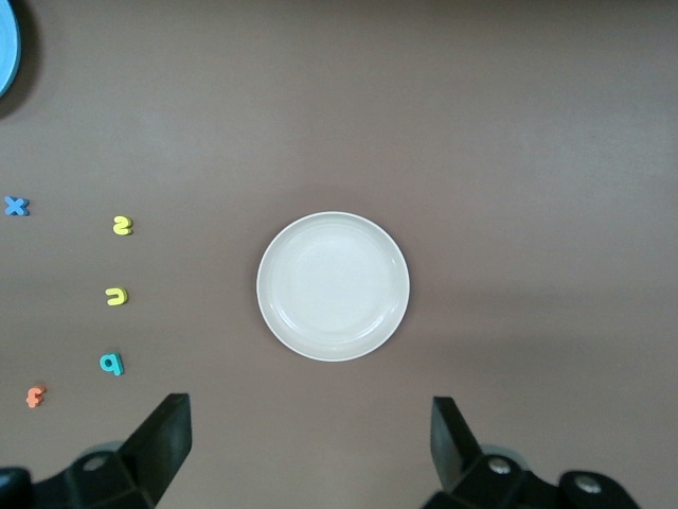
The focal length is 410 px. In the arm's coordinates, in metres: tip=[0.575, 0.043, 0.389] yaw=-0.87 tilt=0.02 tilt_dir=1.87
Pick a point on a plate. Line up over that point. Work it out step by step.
Plate: at (333, 278)
Going straight down, the gripper lands at: (335, 269)
Error right in the picture ≈ -0.003 m
Error up in the picture ≈ -0.013 m
Picture right, in the arm's axes = (cos(yaw), sin(yaw)) = (cos(-0.87), sin(-0.87)) = (0.645, -0.764)
Picture up, in the arm's axes = (-sin(yaw), cos(yaw)) = (0.764, 0.645)
Move = error right · picture right + error up · picture up = -0.003 · (0.645, -0.764) + (-0.013) · (0.764, 0.645) = (-0.012, -0.006) m
New position = tip + move = (0.575, 0.043) + (-0.012, -0.006) = (0.563, 0.037) m
Distance to move = √((-0.012)² + (-0.006)²) = 0.013 m
Lined up already (within 0.02 m)? 0.013 < 0.02, so yes
